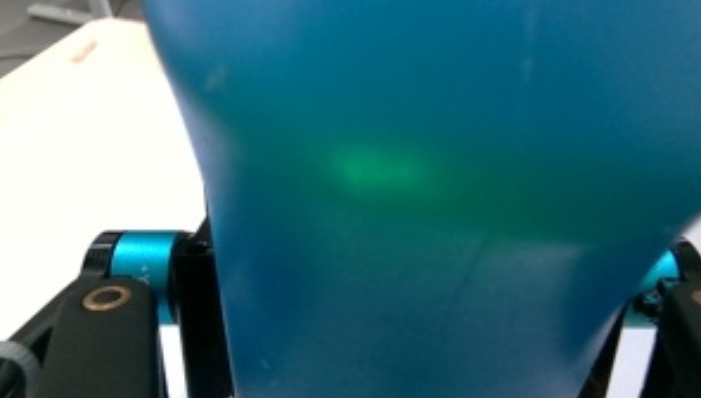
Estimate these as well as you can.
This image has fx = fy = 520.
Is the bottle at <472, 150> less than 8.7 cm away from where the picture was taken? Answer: Yep
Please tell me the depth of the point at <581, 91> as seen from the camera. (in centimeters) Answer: 4.1 cm
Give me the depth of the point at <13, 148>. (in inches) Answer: 14.2 in
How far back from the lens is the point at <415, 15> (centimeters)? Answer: 4.0 cm
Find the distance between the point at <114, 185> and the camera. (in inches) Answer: 13.1 in
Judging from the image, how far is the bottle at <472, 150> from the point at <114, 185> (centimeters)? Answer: 33.4 cm
